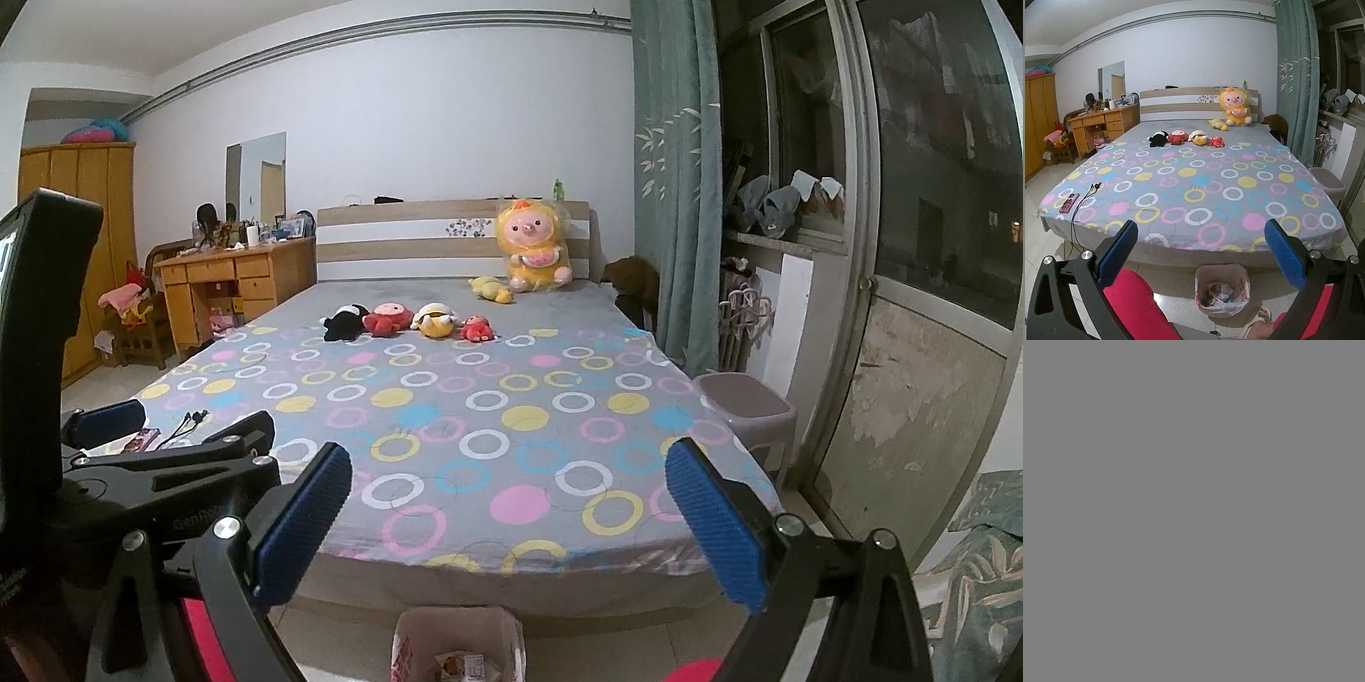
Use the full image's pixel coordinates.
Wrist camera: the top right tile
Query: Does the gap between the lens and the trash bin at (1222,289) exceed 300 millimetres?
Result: yes
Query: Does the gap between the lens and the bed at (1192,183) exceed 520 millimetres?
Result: yes
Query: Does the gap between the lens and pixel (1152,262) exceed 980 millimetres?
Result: no
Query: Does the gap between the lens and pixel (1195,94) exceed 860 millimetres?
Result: yes
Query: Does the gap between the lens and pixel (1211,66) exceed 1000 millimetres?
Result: yes
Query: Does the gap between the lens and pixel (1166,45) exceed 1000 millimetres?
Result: yes
